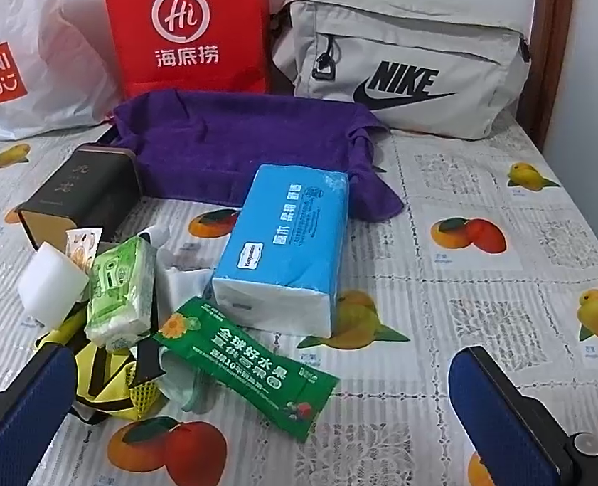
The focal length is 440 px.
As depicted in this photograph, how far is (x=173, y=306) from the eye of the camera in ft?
1.013

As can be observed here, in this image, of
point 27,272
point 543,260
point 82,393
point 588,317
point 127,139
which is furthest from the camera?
point 127,139

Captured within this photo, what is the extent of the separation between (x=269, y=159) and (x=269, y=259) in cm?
23.6

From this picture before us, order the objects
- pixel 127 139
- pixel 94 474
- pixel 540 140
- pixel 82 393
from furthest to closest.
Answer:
pixel 540 140, pixel 127 139, pixel 82 393, pixel 94 474

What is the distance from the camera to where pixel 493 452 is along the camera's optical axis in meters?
0.085

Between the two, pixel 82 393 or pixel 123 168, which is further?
pixel 123 168

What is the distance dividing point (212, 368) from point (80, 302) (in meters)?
0.115

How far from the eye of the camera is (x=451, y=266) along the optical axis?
1.319 ft

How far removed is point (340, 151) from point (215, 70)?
0.755 feet

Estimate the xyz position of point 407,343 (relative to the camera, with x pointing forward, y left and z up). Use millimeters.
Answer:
(335, -87, -80)

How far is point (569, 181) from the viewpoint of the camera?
676 mm

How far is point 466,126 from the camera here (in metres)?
0.580

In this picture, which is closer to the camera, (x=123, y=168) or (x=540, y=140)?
(x=123, y=168)

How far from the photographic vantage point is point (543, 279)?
1.271 feet

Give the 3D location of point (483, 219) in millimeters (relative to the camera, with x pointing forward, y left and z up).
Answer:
(451, -204, 24)

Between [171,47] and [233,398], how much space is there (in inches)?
19.87

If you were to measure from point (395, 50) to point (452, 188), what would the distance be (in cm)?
20.3

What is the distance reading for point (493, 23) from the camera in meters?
0.512

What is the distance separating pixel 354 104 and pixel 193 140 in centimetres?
22.6

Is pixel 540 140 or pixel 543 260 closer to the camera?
pixel 543 260

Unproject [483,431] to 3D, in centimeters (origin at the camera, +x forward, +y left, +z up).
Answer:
(9.0, -4.4, -4.5)

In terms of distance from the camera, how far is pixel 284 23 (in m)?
0.615

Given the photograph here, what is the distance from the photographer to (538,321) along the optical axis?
1.144 ft
